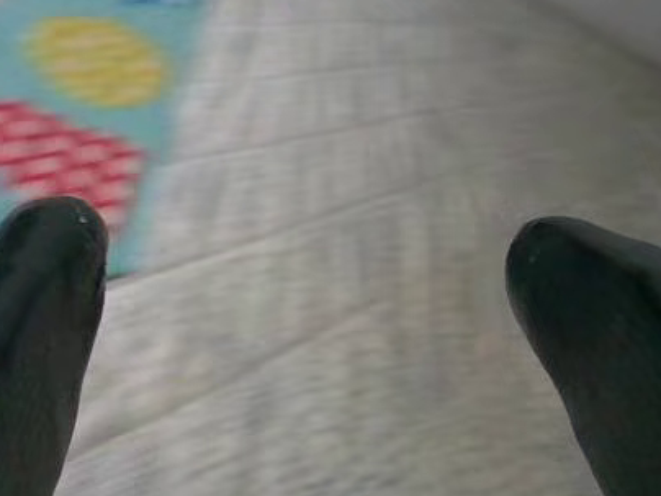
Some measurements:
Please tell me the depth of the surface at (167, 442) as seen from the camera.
Roughly 0.41 m.

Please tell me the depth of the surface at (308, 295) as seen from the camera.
Roughly 0.54 m.

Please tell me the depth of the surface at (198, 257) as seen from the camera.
Roughly 0.51 m.

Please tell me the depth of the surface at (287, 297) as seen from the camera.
Roughly 0.53 m.

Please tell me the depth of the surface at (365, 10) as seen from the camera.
Roughly 0.97 m.

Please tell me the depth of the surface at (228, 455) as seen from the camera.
Roughly 0.42 m.

